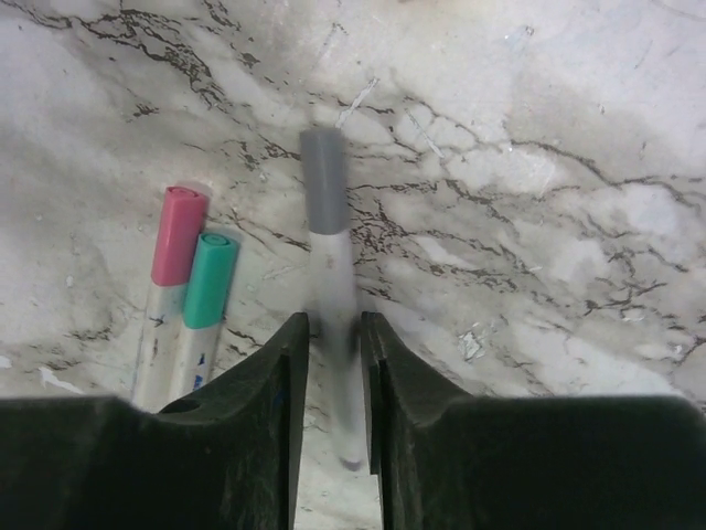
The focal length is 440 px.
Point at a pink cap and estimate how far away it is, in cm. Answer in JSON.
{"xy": [184, 207], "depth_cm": 13.4}
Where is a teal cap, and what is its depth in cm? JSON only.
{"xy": [216, 251], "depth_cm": 13.8}
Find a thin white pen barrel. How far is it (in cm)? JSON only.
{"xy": [166, 300], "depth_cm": 14.2}
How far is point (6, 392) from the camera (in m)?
0.170
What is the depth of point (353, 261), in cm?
14.4
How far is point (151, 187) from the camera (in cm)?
13.9
